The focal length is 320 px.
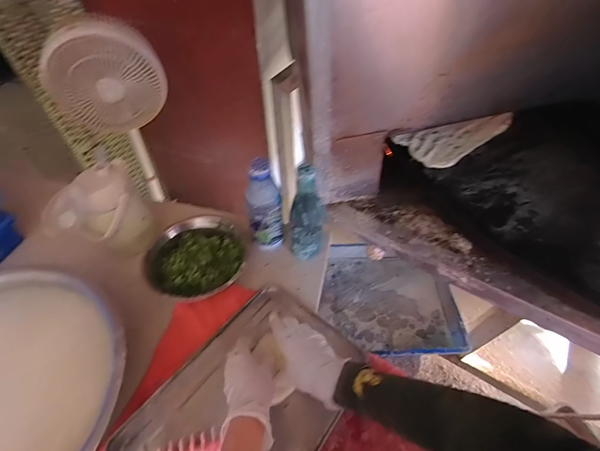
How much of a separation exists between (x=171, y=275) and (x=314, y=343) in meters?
0.284

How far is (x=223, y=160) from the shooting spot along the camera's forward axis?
1.408 meters

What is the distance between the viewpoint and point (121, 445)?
1.499 feet

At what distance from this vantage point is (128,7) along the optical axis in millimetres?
1080

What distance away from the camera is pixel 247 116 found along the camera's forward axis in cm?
126.6

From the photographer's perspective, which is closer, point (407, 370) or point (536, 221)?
point (536, 221)

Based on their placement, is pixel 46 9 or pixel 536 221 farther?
pixel 46 9

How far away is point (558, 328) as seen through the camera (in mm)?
522

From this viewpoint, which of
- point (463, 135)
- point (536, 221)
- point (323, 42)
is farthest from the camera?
point (463, 135)

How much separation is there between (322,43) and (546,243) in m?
0.451

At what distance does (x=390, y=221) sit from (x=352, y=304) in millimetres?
379

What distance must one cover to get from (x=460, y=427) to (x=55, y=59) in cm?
94.8

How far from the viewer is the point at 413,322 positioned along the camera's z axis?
881 millimetres

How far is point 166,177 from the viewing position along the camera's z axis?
4.869 ft

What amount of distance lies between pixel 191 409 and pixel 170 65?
1172 millimetres

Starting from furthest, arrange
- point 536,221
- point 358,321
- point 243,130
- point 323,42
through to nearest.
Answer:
point 243,130 > point 358,321 > point 536,221 > point 323,42

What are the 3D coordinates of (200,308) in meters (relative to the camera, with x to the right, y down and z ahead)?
(-0.182, 0.152, 0.601)

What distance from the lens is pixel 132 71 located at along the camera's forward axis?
777 mm

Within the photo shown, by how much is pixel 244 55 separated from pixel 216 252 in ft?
2.705

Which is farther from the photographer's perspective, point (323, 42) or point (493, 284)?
point (493, 284)

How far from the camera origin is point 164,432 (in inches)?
18.95

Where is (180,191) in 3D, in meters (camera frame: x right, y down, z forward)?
(-0.565, -0.163, 1.528)

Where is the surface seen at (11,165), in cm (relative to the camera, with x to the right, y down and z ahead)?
(-119.0, -25.2, 134.4)
